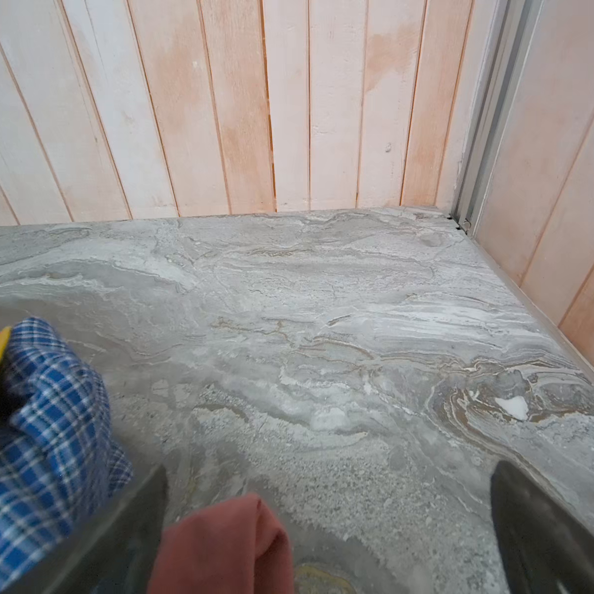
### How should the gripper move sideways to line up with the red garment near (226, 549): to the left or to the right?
left

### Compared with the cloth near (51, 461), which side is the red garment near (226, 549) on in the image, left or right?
right

